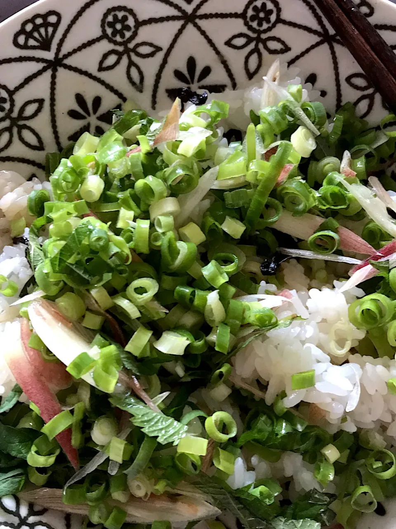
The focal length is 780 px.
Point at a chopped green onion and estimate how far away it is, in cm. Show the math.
Location: (141, 460)
Endpoints: (129, 489), (152, 437)
Size in pixels = √((152 - 129)² + (489 - 437)²) = 57 px
True size ≈ 1.8 cm
Distance = focal length · true size / size in pixels = 780 · 1.8 / 57 = 24.6 cm
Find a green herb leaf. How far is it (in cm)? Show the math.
Location: (151, 420)
Endpoints: (112, 396), (181, 438)
Size in pixels = √((181 - 112)² + (438 - 396)²) = 81 px
True size ≈ 2.5 cm
Distance = focal length · true size / size in pixels = 780 · 2.5 / 81 = 24.1 cm
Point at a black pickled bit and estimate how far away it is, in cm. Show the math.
Location: (191, 96)
Endpoints: (175, 92), (206, 99)
Size in pixels = √((206 - 175)² + (99 - 92)²) = 32 px
True size ≈ 1.2 cm
Distance = focal length · true size / size in pixels = 780 · 1.2 / 32 = 29.2 cm
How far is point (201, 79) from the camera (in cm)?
29.2
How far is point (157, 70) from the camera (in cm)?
28.9
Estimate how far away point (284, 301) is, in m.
0.256
